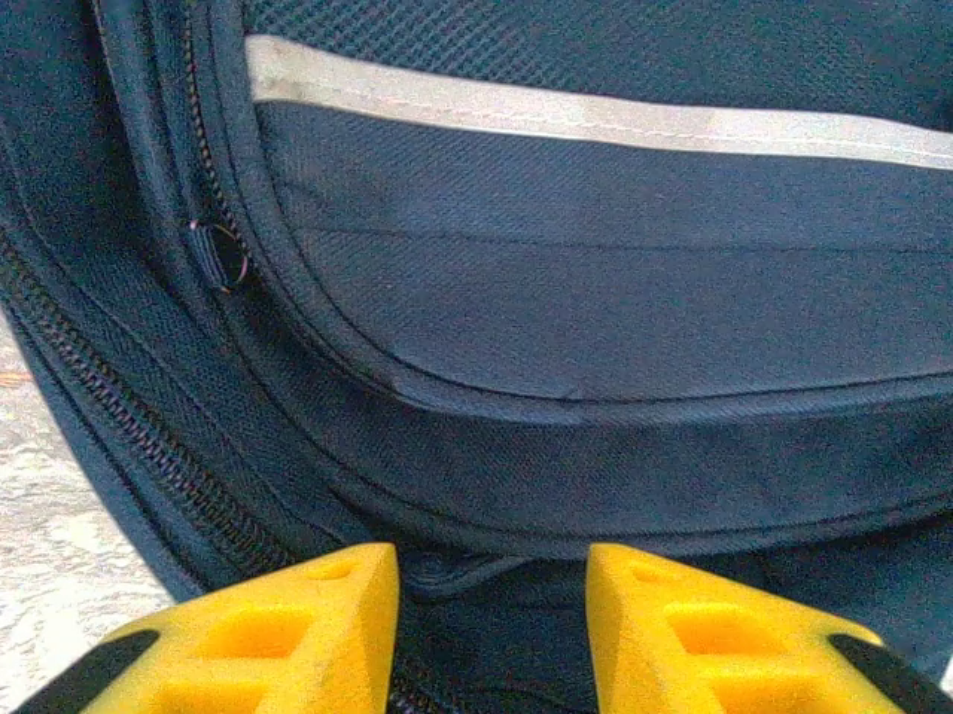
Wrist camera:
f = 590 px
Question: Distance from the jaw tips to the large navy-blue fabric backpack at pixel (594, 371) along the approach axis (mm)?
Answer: Roughly 39 millimeters

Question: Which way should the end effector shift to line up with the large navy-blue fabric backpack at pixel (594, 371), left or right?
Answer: Right

